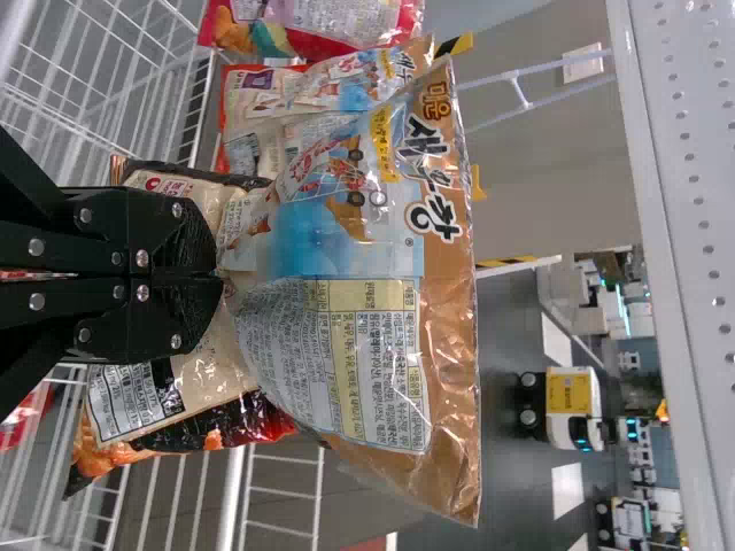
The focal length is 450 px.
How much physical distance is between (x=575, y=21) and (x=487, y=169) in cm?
58.5

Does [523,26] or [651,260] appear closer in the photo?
[651,260]

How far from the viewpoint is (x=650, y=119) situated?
0.307m

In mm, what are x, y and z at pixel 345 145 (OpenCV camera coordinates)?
(-10, -47, 168)

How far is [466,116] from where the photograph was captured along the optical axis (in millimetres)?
1619

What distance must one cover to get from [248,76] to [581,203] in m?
1.484

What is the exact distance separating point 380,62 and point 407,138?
0.276 m

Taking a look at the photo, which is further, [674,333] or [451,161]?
[674,333]

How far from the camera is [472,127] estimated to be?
1587 millimetres

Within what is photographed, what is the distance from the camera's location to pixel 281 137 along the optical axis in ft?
1.327

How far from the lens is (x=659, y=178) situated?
29.2 centimetres

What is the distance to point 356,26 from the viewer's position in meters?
0.441

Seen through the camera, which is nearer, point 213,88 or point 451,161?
point 451,161

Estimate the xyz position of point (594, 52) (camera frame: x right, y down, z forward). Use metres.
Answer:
(0.707, -0.707, 1.431)

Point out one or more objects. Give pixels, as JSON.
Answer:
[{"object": "snack bag", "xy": [345, 248]}]

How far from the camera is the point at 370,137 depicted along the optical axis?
0.548 ft

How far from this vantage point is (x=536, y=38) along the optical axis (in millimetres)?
1602

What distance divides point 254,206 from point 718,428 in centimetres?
26.6
